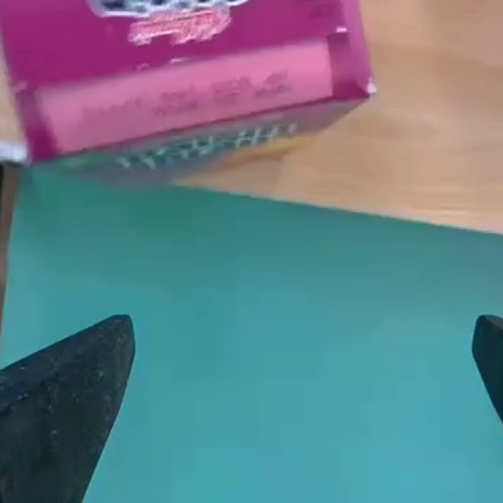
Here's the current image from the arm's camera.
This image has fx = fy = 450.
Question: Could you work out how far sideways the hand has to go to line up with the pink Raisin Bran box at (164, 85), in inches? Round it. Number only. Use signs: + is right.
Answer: -1

